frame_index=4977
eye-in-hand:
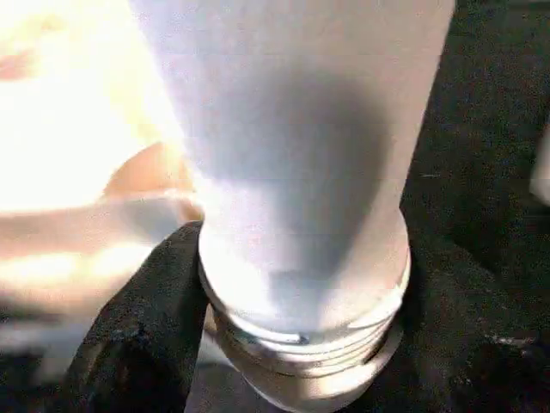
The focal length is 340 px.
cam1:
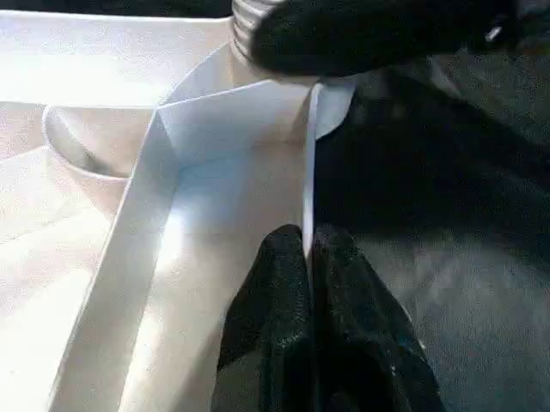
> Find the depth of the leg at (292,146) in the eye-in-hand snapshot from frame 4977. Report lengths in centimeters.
4.5
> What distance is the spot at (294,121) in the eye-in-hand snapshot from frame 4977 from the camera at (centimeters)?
4.2
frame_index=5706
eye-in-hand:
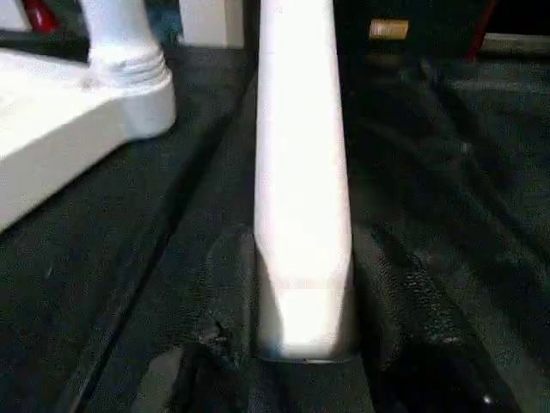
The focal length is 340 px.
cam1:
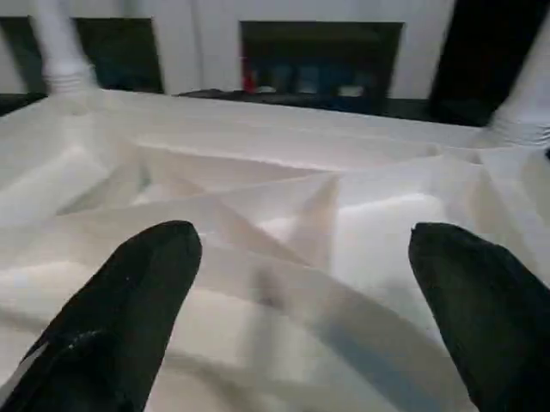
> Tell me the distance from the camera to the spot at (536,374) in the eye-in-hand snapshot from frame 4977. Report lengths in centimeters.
5.2
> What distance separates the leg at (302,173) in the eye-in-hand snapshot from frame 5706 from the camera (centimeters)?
11.0
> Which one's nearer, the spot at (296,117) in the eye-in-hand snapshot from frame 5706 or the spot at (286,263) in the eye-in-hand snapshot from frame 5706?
spot at (286,263) in the eye-in-hand snapshot from frame 5706
